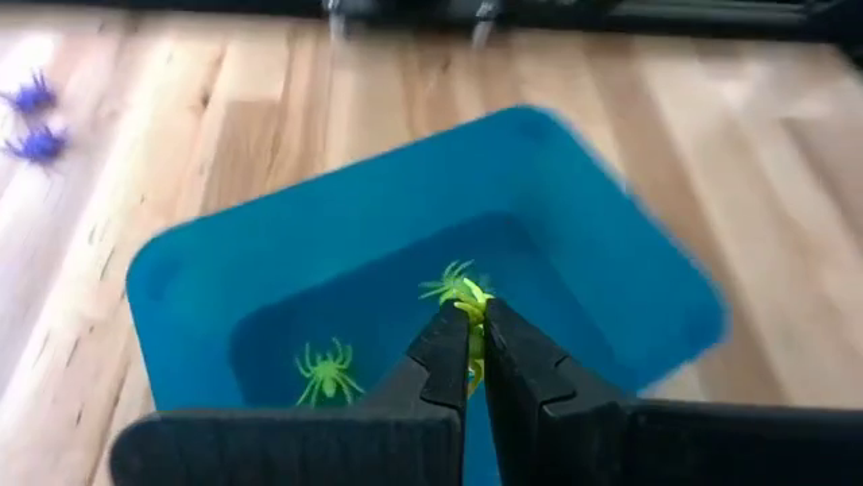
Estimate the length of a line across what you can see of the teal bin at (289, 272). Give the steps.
Physical size ≈ 19.6 cm
Opposite edges: (130, 269), (675, 245)
Size in pixels = √((675 − 130)² + (269 − 245)²) = 546 px
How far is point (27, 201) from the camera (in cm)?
23.1
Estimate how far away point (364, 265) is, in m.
0.226
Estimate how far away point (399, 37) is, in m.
0.327
